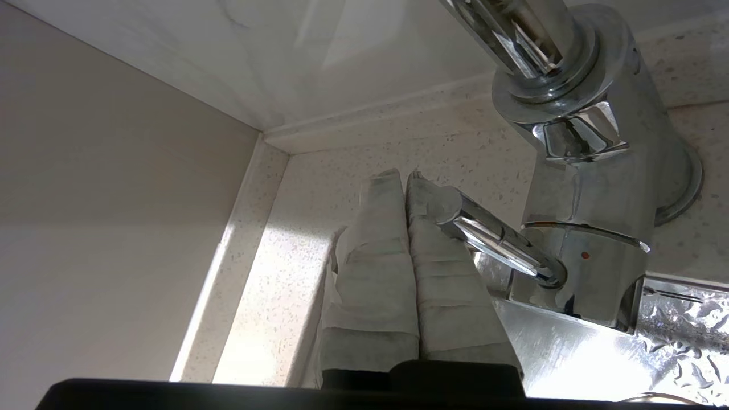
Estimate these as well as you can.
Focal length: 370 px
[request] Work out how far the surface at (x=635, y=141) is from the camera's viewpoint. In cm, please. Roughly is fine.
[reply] Roughly 14 cm from the viewpoint.
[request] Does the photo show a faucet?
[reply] yes
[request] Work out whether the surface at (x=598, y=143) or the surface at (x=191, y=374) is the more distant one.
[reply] The surface at (x=191, y=374) lies farther out.
